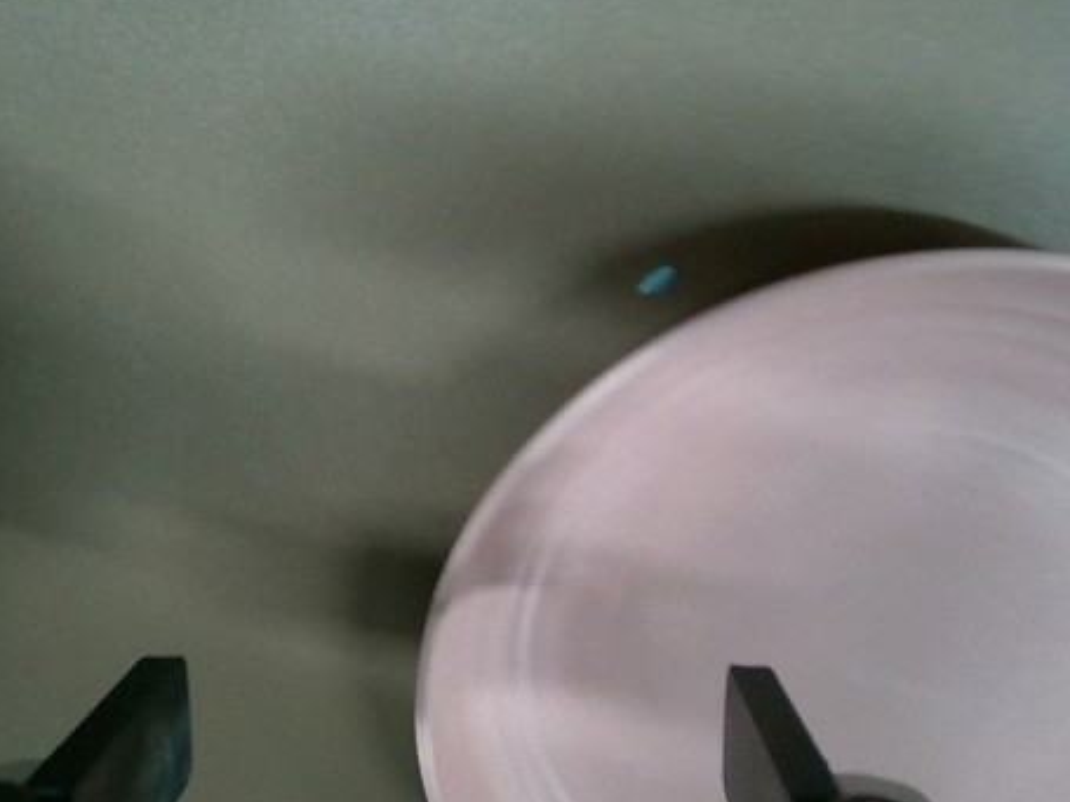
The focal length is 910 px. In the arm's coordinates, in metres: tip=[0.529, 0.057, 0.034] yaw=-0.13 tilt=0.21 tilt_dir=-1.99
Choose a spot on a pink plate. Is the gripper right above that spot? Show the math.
Pink plate: pixel (944, 488)
Where the gripper would land: (472, 638)
Gap right in the image ~ 0.097 m
Gap up in the image ~ 0.028 m
Image right, in the arm's axes = (cos(yaw), sin(yaw)) = (cos(-0.13), sin(-0.13)) = (0.992, -0.130)
Image up, in the arm's axes = (-sin(yaw), cos(yaw)) = (0.130, 0.992)
Move = gap right * image right + gap up * image up = 0.097 * (0.992, -0.130) + 0.028 * (0.130, 0.992) = (0.100, 0.015) m
Goal = tip + move = (0.529, 0.057) + (0.100, 0.015) = (0.629, 0.072) m
Length of the move = sqrt(0.100**2 + 0.015**2) = 0.101 m
Lined up (within 0.02 m)? 0.101 >= 0.02, so no
